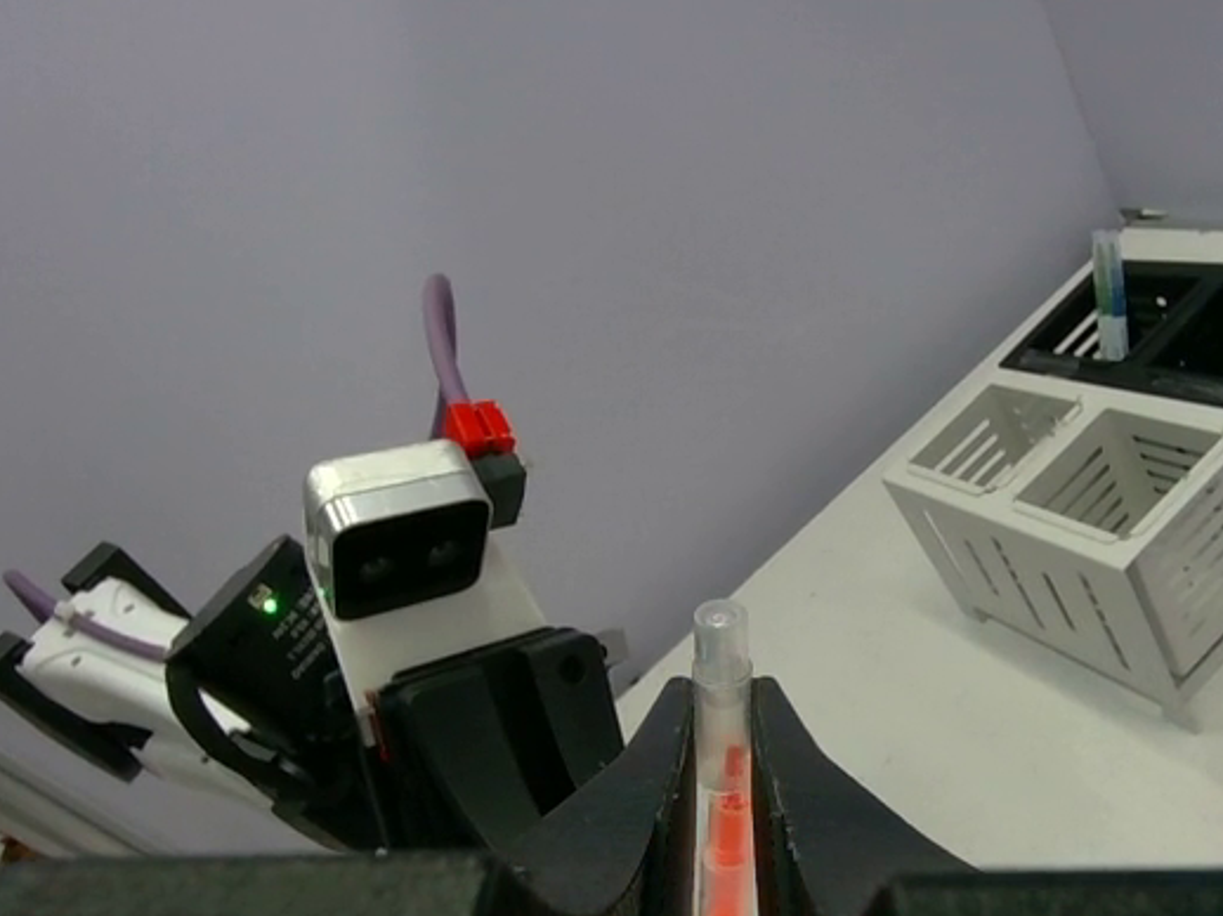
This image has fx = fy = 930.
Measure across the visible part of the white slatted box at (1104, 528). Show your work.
True span ≈ 15.3 cm
Edges: (1045, 644), (1170, 403)
Apparent span = √((1170 − 1045)² + (644 − 403)²) = 271 px
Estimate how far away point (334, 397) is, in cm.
67.6
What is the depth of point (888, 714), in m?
0.614
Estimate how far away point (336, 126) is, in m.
0.624
